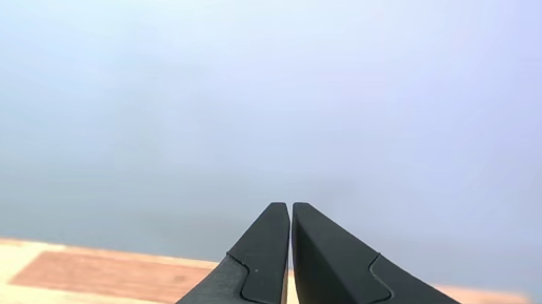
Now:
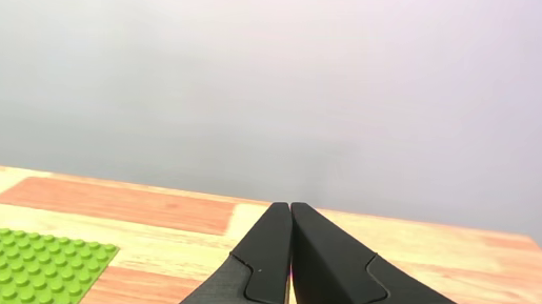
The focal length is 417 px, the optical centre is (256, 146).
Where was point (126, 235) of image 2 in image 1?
out of view
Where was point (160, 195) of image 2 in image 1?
[168, 266]
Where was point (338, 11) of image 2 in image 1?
[333, 57]
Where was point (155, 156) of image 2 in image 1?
[163, 201]
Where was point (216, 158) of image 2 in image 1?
[222, 201]
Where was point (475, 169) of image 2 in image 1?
[477, 203]
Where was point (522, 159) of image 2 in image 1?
[523, 191]
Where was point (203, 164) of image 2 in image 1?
[210, 207]
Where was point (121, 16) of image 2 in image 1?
[125, 71]
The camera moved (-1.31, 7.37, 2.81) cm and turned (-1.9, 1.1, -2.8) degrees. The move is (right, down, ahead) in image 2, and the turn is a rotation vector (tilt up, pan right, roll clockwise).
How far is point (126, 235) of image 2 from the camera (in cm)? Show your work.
Match in image 1: out of view, so can't triangulate
Depth by eye: about 44.2 cm
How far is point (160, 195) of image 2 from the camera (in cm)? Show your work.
Match in image 1: (168, 266)
Lens distortion: small
Corrected for the turn = (168, 266) rotated by (1.9, -1.1, 2.8) degrees = (155, 247)
Parallax in y = 247 - 195 = 52 px
Pixels from centre = 247 - 146 = 101 px
Depth = (focal length * move down - pixels from centre * move ahead) / parallax = (417 * 7.37 - 101 * 2.81) / 52 = (3073.29 - 283.81) / 52 = 2789.48 / 52 = 53.6 cm
